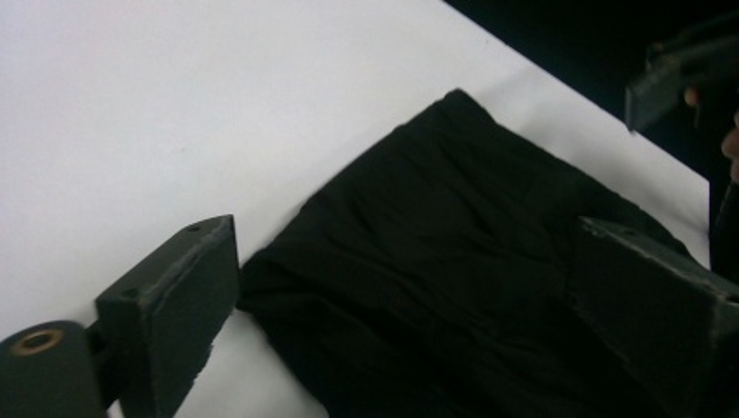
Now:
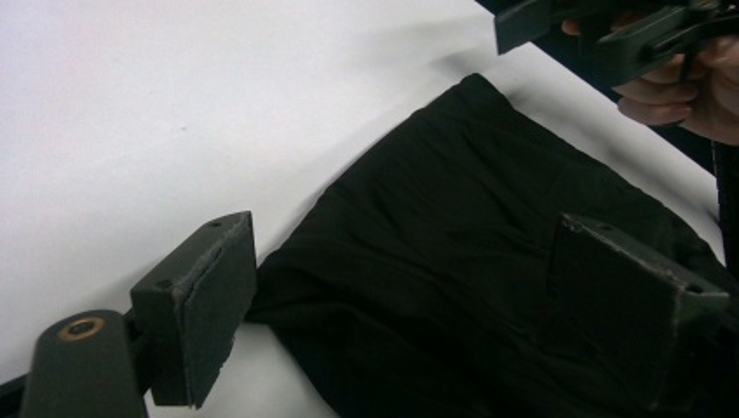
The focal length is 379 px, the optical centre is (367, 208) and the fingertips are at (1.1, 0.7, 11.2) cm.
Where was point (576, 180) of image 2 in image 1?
[551, 186]
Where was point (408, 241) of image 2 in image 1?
[385, 245]
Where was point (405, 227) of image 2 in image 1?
[382, 232]
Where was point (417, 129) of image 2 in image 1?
[397, 143]
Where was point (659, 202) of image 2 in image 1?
[635, 206]
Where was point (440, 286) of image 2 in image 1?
[403, 283]
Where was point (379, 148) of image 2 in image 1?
[360, 162]
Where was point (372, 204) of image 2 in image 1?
[349, 212]
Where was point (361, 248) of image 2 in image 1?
[339, 251]
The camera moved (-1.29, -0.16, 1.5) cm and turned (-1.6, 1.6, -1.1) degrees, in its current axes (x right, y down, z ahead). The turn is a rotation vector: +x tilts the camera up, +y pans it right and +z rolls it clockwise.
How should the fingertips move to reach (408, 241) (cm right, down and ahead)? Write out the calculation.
Match in image 1: (385, 245)
Lens distortion: small
Without the rotation = (385, 245) rotated by (1.6, -1.6, 1.1) degrees = (374, 235)
Shift in x = 374 - 408 = -34 px
Pixels from centre = 374 - 367 = 7 px
Depth = (focal length × move right - pixels from centre × move ahead) / shift = (379 × (-1.29) - 7 × 1.5) / (-34) = (-488.91 - 10.5) / (-34) = -499.41 / (-34) = 14.7 cm
Right of the camera = (x - centre x) × depth / focal length = (408 - 367) × 14.7 / 379 = 1.6 cm
Down from the camera = (y - centre y) × depth / focal length = (241 - 208) × 14.7 / 379 = 1.3 cm
From the fingertips = (right, down, depth) - fingertips = (1.6, 1.3, 14.7) - (1.1, 0.7, 11.2) = (0.5, 0.6, 3.5) cm
Would closing now pinch that exact spot? no
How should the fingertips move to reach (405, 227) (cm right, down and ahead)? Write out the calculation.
Match in image 1: (382, 232)
Lens distortion: small
Without the rotation = (382, 232) rotated by (1.6, -1.6, 1.1) degrees = (371, 222)
Shift in x = 371 - 405 = -34 px
Pixels from centre = 371 - 367 = 4 px
Depth = (focal length × move right - pixels from centre × move ahead) / shift = (379 × (-1.29) - 4 × 1.5) / (-34) = (-488.91 - 6) / (-34) = -494.91 / (-34) = 14.6 cm
Right of the camera = (x - centre x) × depth / focal length = (405 - 367) × 14.6 / 379 = 1.5 cm
Down from the camera = (y - centre y) × depth / focal length = (227 - 208) × 14.6 / 379 = 0.7 cm
From the fingertips = (right, down, depth) - fingertips = (1.5, 0.7, 14.6) - (1.1, 0.7, 11.2) = (0.4, 0.0, 3.4) cm
Would closing now pinch that exact spot? no
